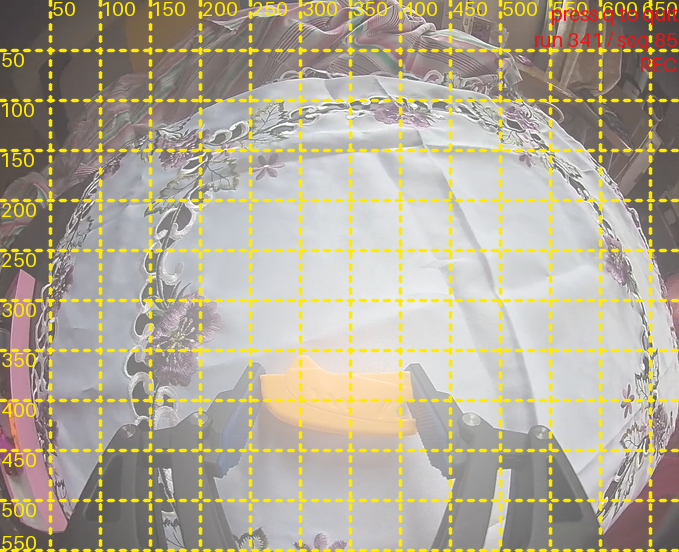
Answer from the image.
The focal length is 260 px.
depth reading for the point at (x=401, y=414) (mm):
102
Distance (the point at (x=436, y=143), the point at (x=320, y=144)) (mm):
107
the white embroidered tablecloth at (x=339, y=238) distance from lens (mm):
161
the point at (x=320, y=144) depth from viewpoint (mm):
196
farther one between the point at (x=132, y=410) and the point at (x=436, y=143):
point at (x=436, y=143)
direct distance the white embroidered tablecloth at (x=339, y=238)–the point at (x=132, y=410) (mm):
177
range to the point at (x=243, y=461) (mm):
110
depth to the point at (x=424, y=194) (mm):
173
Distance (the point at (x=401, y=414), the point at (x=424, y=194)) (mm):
149
